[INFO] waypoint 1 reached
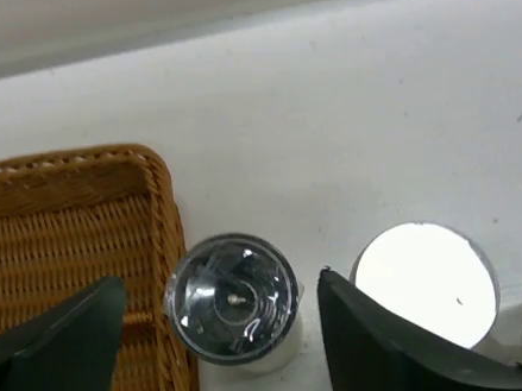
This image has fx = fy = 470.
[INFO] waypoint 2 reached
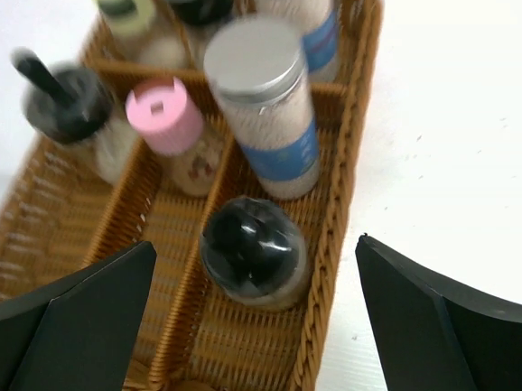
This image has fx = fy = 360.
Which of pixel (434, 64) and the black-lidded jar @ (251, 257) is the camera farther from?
Pixel (434, 64)

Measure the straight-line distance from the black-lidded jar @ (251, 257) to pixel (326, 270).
7.9 centimetres

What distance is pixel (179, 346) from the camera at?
26.8 centimetres

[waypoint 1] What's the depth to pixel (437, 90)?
39.8 centimetres

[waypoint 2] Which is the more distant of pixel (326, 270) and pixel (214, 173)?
Pixel (214, 173)

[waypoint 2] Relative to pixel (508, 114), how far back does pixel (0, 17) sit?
20.1 centimetres

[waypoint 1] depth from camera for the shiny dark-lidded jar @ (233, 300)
21.6 centimetres

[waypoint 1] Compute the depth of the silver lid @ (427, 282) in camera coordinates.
19.4 centimetres

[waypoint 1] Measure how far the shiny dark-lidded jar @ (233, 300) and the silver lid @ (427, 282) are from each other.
8.5 centimetres

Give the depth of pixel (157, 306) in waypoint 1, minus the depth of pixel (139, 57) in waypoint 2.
-7.0 centimetres

